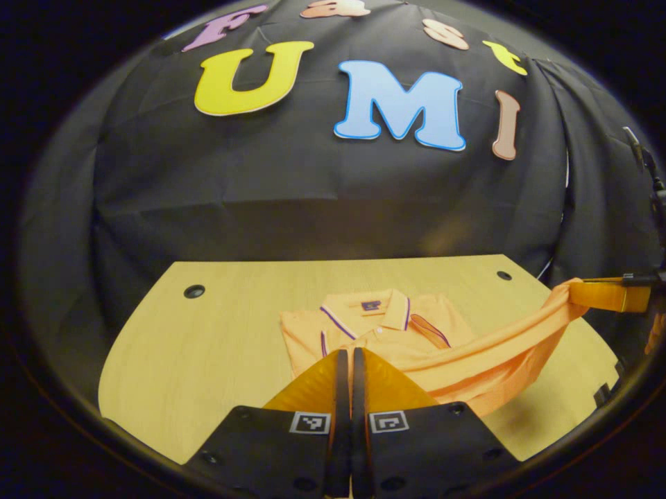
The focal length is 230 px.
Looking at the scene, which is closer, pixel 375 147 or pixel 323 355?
pixel 323 355

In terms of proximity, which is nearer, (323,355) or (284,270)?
(323,355)

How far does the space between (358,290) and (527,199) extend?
0.708 meters

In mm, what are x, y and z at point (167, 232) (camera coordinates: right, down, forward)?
(-522, -64, 553)

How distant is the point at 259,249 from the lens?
1.969 feet

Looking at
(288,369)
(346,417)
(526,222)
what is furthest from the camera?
(526,222)

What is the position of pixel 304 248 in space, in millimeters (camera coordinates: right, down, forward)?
(-79, -3, 606)

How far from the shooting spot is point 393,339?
344 mm

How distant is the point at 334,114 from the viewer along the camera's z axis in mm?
448

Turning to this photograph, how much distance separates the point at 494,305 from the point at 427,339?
23.1 cm

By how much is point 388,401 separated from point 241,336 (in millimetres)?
351

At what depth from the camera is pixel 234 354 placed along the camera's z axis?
1.007 feet

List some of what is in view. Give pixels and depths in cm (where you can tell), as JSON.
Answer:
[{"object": "black cloth wall", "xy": [321, 194], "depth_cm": 54.1}, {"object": "orange shirt", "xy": [390, 326], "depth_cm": 37.2}, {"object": "hem", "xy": [494, 346]}, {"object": "wooden table", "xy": [196, 346], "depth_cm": 30.7}]

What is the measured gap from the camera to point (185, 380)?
0.769ft

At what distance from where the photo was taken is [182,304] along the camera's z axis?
40.4cm

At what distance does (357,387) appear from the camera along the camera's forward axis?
8.2 cm

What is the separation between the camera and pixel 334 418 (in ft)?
0.194

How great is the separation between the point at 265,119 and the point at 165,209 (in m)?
0.414
